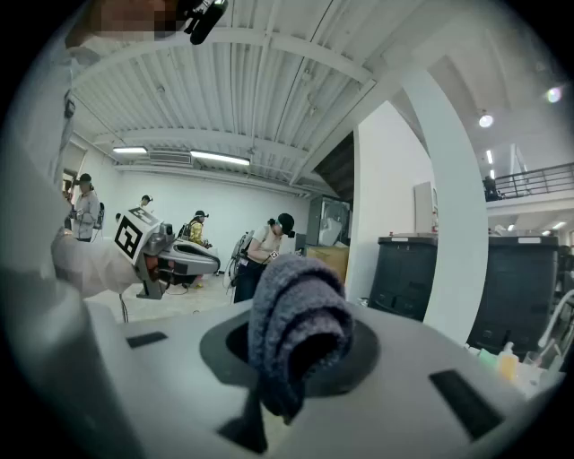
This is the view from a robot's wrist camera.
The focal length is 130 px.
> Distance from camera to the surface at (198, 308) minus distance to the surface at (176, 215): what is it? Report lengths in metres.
Roughly -1.34 m.
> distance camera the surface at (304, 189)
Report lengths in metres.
Roughly 3.44 m.
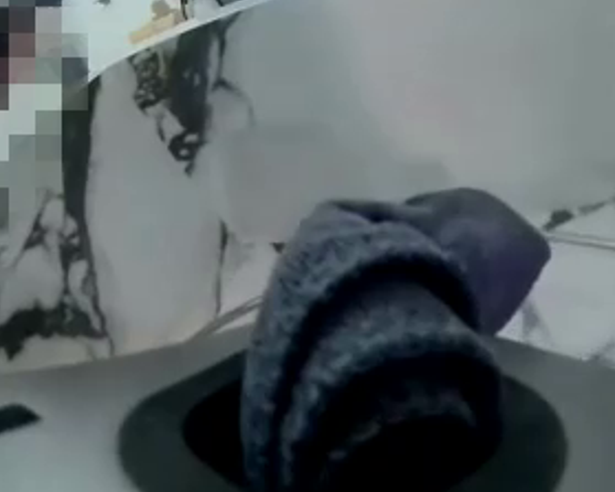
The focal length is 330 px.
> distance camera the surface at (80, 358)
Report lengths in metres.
Roughly 0.14 m.
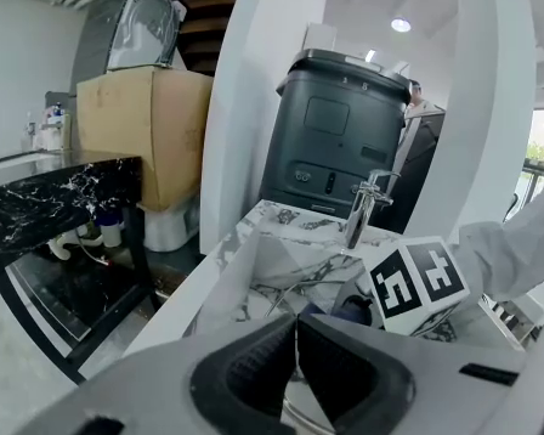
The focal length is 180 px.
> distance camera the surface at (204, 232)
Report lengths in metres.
Roughly 0.81 m.
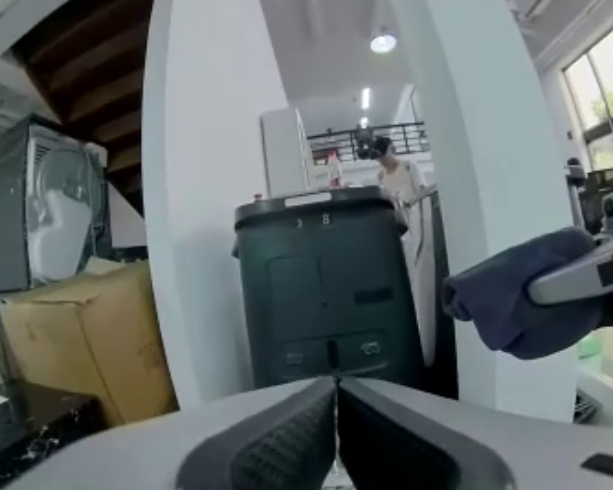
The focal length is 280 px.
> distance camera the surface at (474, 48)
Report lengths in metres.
Roughly 0.44 m.
